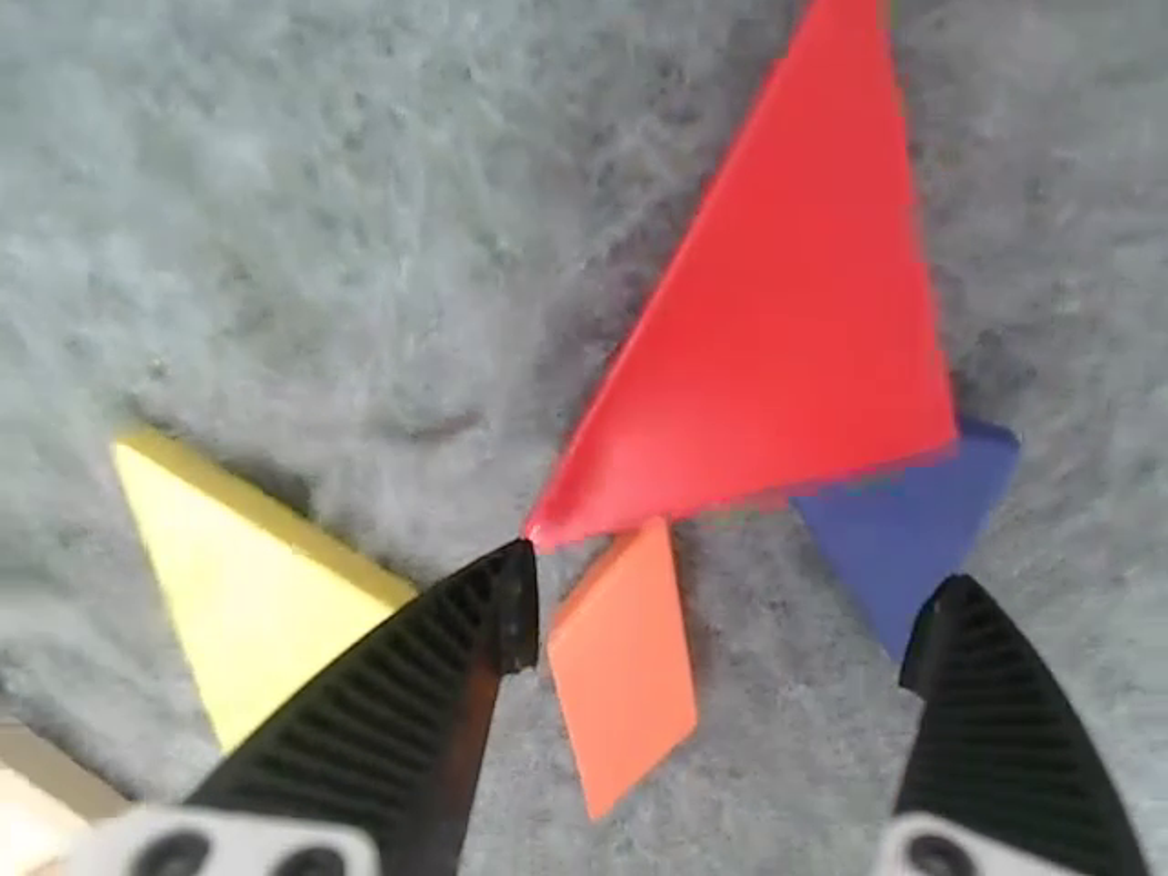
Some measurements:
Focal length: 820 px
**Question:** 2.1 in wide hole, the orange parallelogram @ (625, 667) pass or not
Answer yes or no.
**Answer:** Yes.

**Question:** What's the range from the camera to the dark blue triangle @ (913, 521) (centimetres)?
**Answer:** 13.7 cm.

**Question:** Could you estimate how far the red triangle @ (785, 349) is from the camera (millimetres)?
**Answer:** 123 mm.

